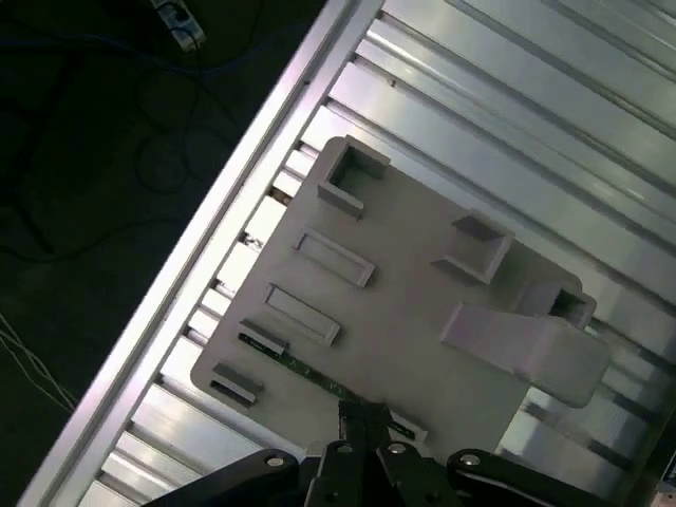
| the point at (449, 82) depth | 31.8 cm |
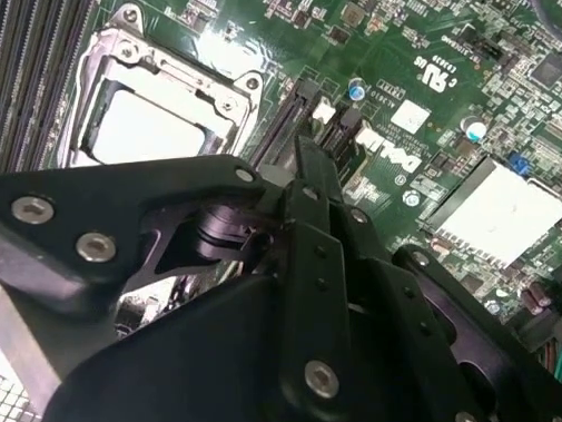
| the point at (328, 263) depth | 9.5 cm |
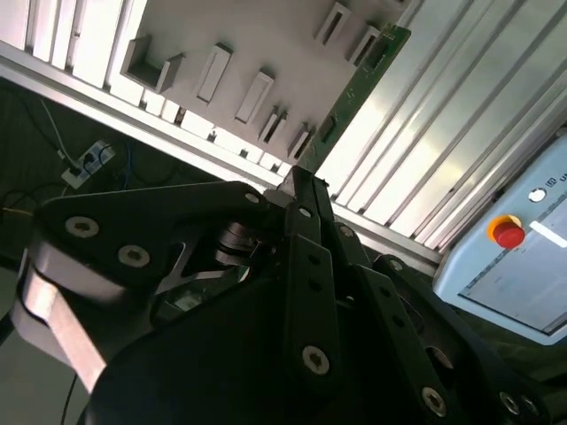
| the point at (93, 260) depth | 6.8 cm |
